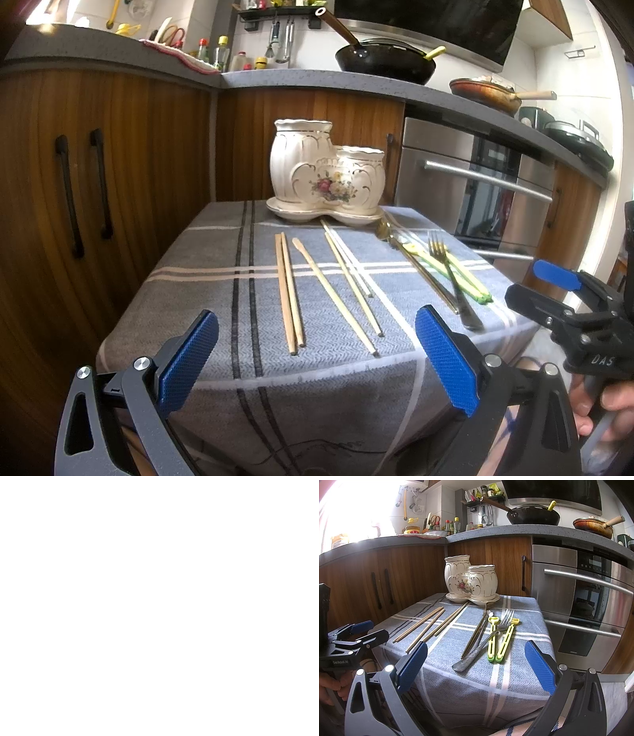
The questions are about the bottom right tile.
If I'm looking through this camera, how far away is the metal fork at pixel <481, 647>, in cm?
Answer:
18.6
If I'm looking through this camera, how far away is the black wok at pixel <533, 516>, in cm?
Answer:
46.0
If I'm looking through this camera, how far away is point <536, 687>, in cm?
Answer:
11.2
If I'm looking through this camera, how far away is point <518, 695>, in cm?
Answer:
11.4
If I'm looking through this camera, how far away is point <507, 642>, in cm?
Answer:
18.9
If I'm looking through this camera, how far away is point <457, 665>, in cm?
Answer:
15.3
How far apart are the metal fork at pixel <481, 647> and the black wok at pixel <533, 516> in real space, point to point, in cm?
Answer:
70.1
